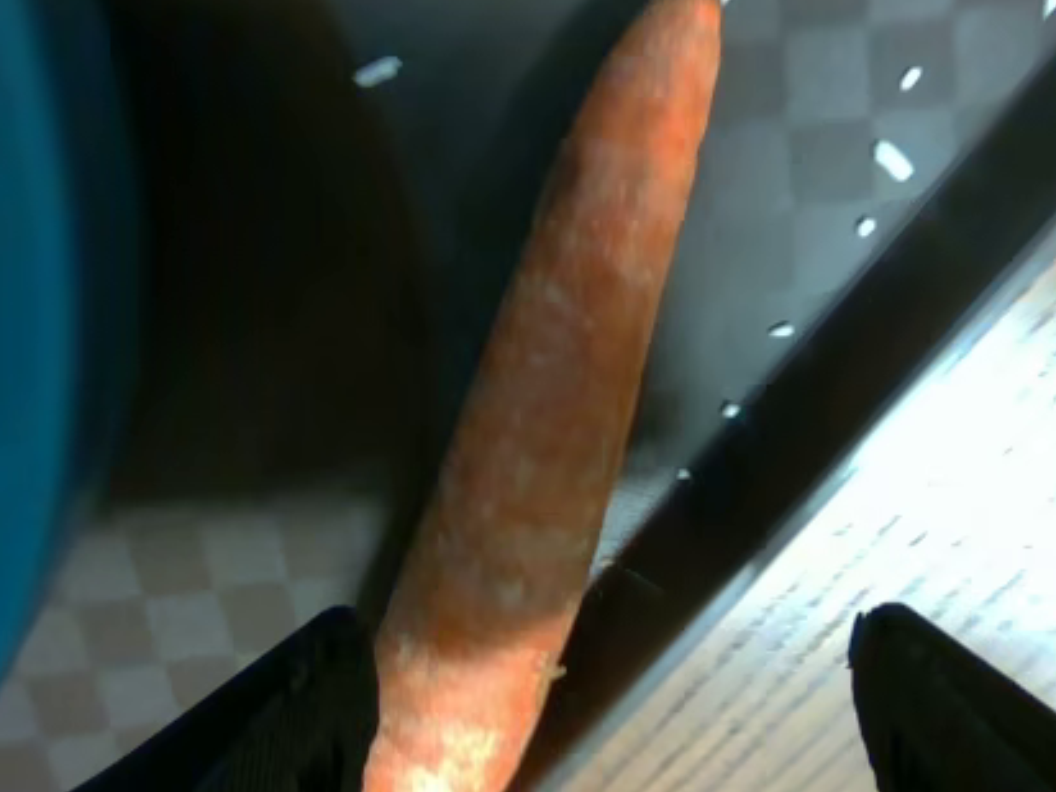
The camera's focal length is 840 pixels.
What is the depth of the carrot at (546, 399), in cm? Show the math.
True span ~ 2.1 cm
Opposite edges: (478, 374), (630, 430)
Span in pixels = sqrt((630 - 478)**2 + (430 - 374)**2) = 162 px
Depth = focal length * true span / span in pixels = 840 * 2.1 / 162 = 10.9 cm
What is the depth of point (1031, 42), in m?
0.118
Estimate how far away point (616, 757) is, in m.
0.150
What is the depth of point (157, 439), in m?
0.129
